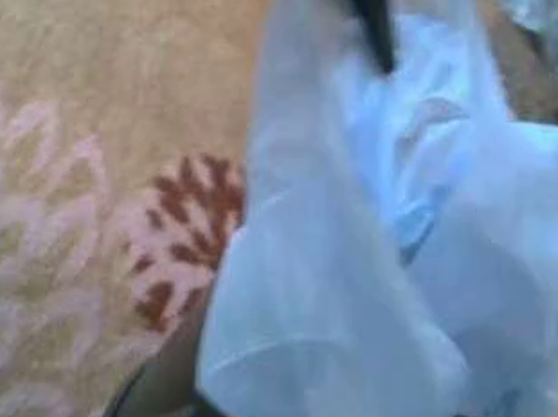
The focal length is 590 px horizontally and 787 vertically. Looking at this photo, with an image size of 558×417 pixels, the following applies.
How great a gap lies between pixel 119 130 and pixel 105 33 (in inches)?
3.76

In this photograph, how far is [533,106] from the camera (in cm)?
113.9

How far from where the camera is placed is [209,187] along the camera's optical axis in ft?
2.103

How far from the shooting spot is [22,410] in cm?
45.3

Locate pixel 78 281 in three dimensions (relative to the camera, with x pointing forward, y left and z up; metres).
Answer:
(0.518, 0.177, -0.049)

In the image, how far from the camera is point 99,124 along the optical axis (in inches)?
23.43

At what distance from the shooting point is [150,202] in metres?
0.592

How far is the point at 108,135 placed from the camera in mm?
595

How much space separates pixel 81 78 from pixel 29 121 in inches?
2.82

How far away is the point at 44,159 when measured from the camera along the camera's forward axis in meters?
0.547

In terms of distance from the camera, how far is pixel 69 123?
576 millimetres

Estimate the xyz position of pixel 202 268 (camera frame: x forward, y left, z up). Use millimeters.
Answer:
(597, 78, -47)

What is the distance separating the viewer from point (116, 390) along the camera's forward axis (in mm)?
500

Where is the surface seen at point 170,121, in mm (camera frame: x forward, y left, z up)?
(647, 119, 71)
